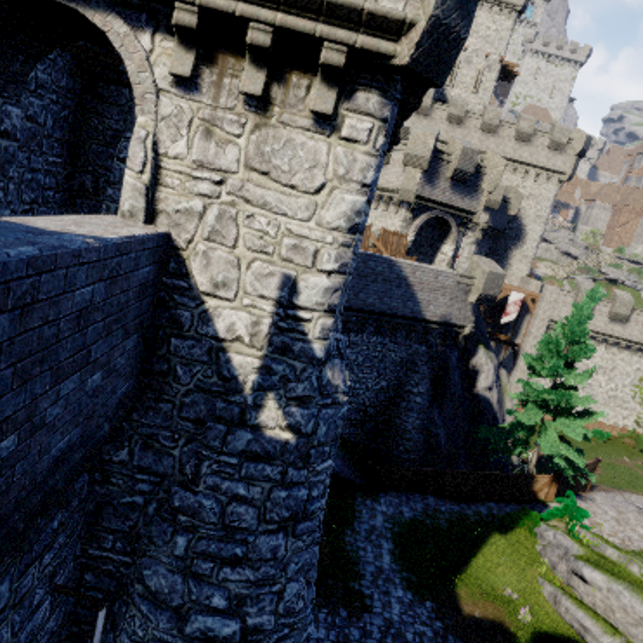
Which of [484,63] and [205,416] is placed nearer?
[205,416]

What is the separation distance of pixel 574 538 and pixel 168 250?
19453 mm

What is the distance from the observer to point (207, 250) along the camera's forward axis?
8.29 m

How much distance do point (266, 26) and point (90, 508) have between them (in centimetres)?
790

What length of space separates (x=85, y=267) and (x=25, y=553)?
4.05 metres

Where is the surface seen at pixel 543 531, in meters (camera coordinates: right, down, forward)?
(8.62, 8.25, 21.74)

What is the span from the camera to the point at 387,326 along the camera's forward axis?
27608 mm

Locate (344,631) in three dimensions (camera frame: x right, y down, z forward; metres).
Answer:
(0.64, 9.39, 16.39)

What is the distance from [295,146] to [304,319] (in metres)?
2.51

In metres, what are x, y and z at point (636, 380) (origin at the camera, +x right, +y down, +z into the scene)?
(26.19, 5.03, 47.28)

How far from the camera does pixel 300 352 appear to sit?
8.59m

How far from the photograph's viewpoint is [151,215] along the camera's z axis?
26.9 ft

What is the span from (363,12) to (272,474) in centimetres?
665

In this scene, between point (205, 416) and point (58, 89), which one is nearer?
point (205, 416)

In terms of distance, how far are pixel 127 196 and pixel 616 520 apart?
25.7 meters

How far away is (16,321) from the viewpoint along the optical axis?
14.0ft

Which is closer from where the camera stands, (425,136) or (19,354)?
(19,354)

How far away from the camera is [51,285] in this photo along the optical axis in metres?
4.71

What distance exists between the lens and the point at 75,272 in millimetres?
5154

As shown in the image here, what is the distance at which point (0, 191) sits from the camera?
9.84 metres

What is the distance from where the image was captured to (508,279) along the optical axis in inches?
2037

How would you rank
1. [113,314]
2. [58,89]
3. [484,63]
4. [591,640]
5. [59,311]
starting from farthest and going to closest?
1. [484,63]
2. [591,640]
3. [58,89]
4. [113,314]
5. [59,311]

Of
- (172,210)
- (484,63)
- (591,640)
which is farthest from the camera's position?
(484,63)
